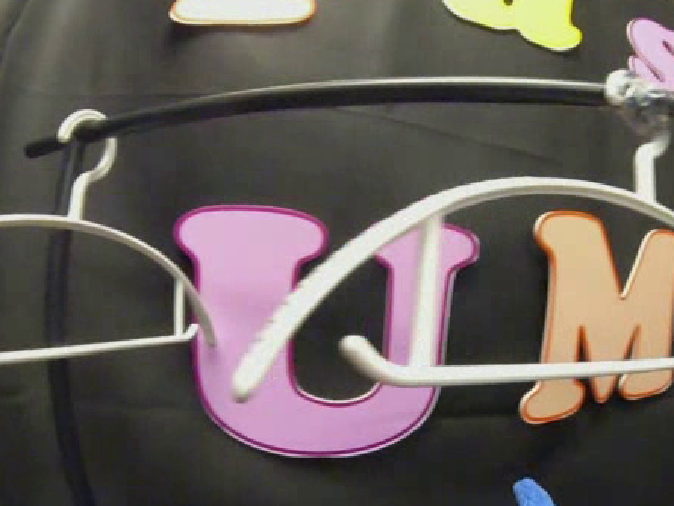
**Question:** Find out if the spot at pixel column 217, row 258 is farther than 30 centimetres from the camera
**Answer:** yep

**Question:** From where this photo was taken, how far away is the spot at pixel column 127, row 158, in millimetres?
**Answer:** roughly 494 millimetres

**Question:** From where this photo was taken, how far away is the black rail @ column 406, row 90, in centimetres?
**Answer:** roughly 25.8 centimetres

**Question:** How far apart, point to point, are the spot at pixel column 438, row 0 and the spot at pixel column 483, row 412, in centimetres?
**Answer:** roughly 63.0 centimetres

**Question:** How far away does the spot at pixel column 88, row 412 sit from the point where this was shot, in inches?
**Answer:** roughly 18.2 inches

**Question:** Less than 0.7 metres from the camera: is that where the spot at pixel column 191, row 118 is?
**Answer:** yep

